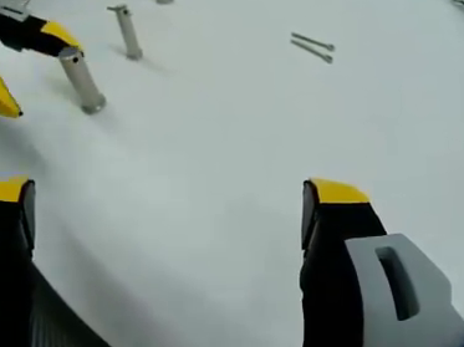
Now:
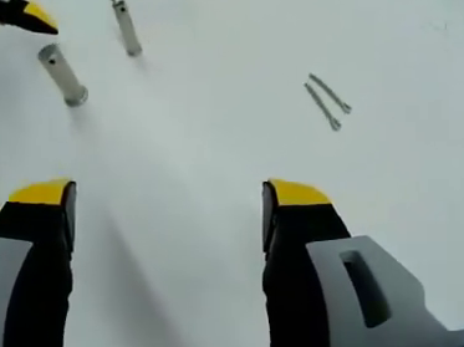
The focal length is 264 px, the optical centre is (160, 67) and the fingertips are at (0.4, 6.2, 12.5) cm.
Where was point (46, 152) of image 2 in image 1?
[79, 161]
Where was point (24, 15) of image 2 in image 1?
[41, 35]
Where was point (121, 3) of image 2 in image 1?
[123, 7]
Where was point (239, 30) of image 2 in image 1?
[219, 21]
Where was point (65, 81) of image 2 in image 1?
[85, 90]
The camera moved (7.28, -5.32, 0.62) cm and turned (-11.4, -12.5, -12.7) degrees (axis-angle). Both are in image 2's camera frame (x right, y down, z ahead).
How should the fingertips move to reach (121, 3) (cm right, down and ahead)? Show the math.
In image 1: (123, 7)
Lens distortion: small
Without the rotation = (123, 7) rotated by (11.4, 12.5, 12.7) degrees = (201, -52)
Disparity in x = 201 - 121 = 80 px
Pixels from centre = 201 - 160 = 41 px
Depth = (focal length × move right - pixels from centre × move ahead) / disparity = (264 × 7.28 - 41 × 0.62) / 80 = (1921.92 - 25.42) / 80 = 1896.5 / 80 = 23.7 cm
Right of the camera ≈ -3.6 cm
Down from the camera ≈ -6.0 cm
Offset = (right, down, depth) - fingertips = (-3.6, -6.0, 23.7) - (0.4, 6.2, 12.5) = (-4.0, -12.2, 11.2) cm
Is that point where the fingertips would close? no
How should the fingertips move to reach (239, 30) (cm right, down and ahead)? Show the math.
In image 1: (219, 21)
Lens distortion: small
Without the rotation = (219, 21) rotated by (11.4, 12.5, 12.7) degrees = (305, -19)
Disparity in x = 305 - 239 = 66 px
Pixels from centre = 305 - 160 = 145 px
Depth = (focal length × move right - pixels from centre × move ahead) / disparity = (264 × 7.28 - 145 × 0.62) / 66 = (1921.92 - 89.9) / 66 = 1832.02 / 66 = 27.8 cm
Right of the camera ≈ 8.6 cm
Down from the camera ≈ -4.1 cm
Offset = (right, down, depth) - fingertips = (8.6, -4.1, 27.8) - (0.4, 6.2, 12.5) = (8.2, -10.3, 15.3) cm
Is that point where the fingertips would close? no
